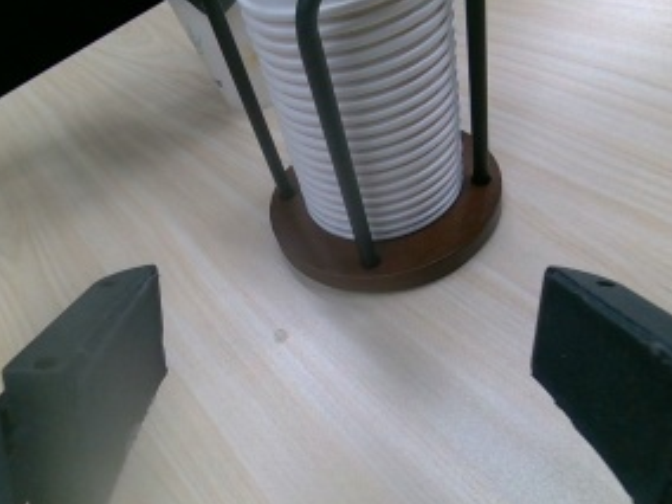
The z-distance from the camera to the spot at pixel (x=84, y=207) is 0.308 meters.
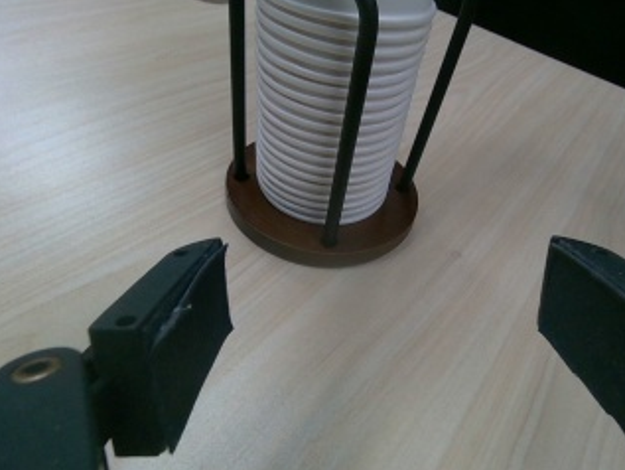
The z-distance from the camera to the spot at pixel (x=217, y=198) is 0.237 meters.
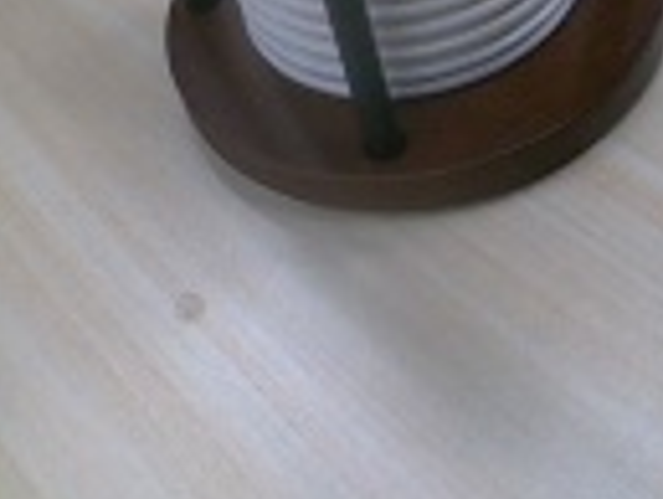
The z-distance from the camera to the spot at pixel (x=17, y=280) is 0.228 meters.
